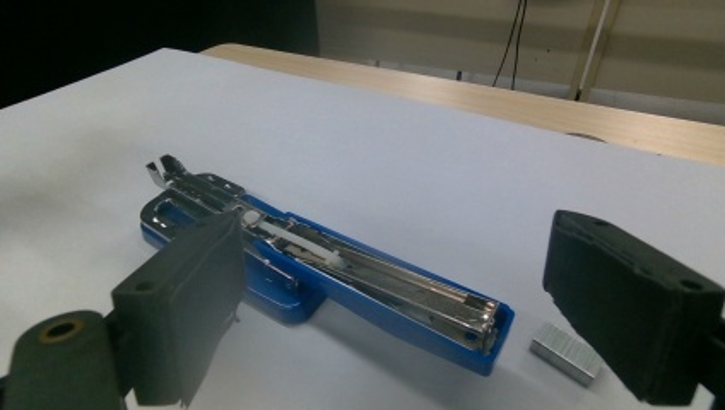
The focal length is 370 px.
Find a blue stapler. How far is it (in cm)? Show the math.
Position in the image: (310, 265)
Edges: (295, 322), (335, 233)
Size in the image = √((335 - 295)² + (322 - 233)²) = 98 px
Actual size ≈ 4.6 cm
Depth = focal length × actual size / size in the image = 370 × 4.6 / 98 = 17.4 cm
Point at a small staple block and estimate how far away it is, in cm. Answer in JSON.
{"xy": [565, 352], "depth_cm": 14.6}
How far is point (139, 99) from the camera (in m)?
0.398
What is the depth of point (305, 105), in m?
0.350
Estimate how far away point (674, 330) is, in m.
0.060
